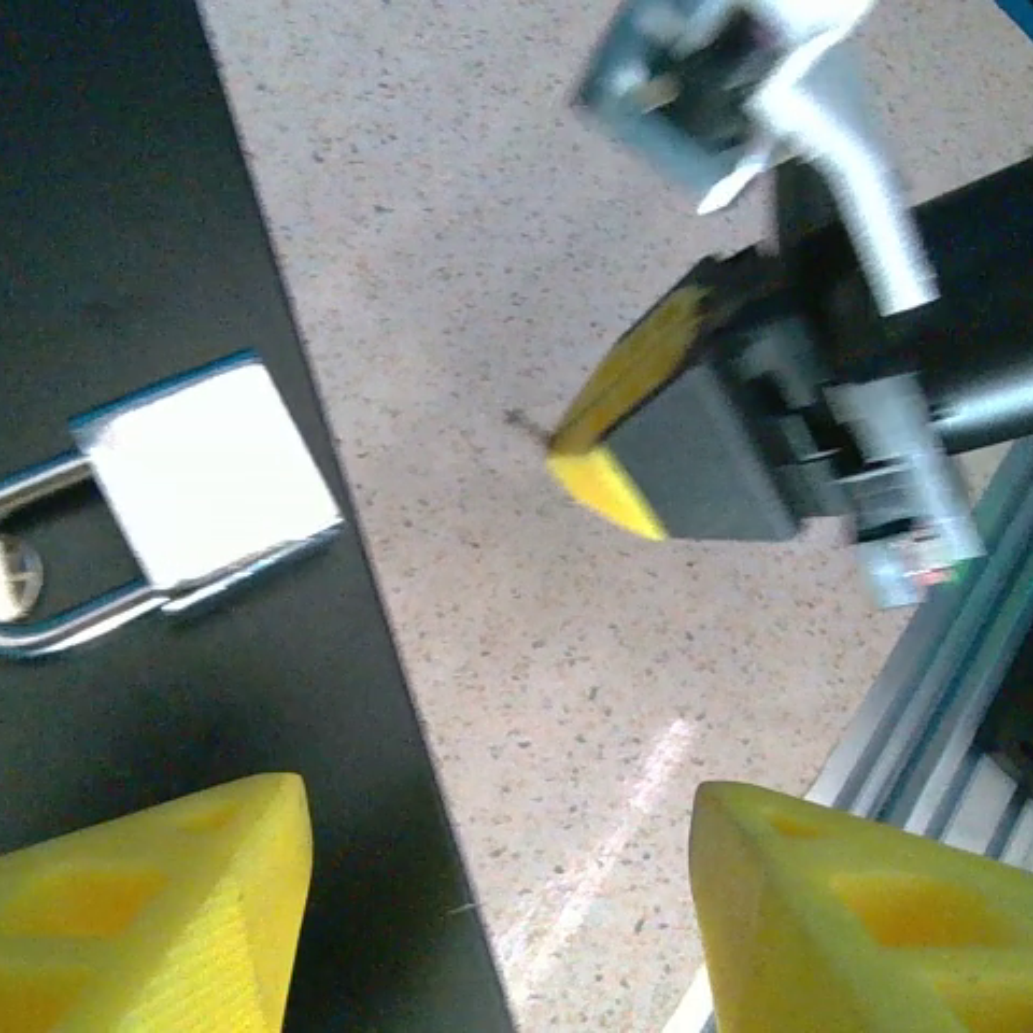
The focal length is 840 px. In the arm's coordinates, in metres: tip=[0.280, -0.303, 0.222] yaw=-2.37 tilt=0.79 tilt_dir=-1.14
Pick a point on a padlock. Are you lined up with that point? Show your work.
Padlock: pixel (209, 485)
Where the gripper would land if it went straight down: (425, 802)
Offset right in the picture ≈ -0.035 m
Offset up in the picture ≈ 0.041 m
Picture right, in the arm's axes = (cos(yaw), sin(yaw)) = (cos(-2.37), sin(-2.37)) = (-0.717, -0.697)
Picture up, in the arm's axes = (-sin(yaw), cos(yaw)) = (0.697, -0.717)
Move = offset right × picture right + offset up × picture up = -0.035 × (-0.717, -0.697) + 0.041 × (0.697, -0.717) = (0.054, -0.005) m
New position = tip + move = (0.280, -0.303) + (0.054, -0.005) = (0.334, -0.308) m
Length of the move = √(0.054² + (-0.005)²) = 0.054 m
Lined up (within 0.02 m)? 0.054 ≥ 0.02, so no
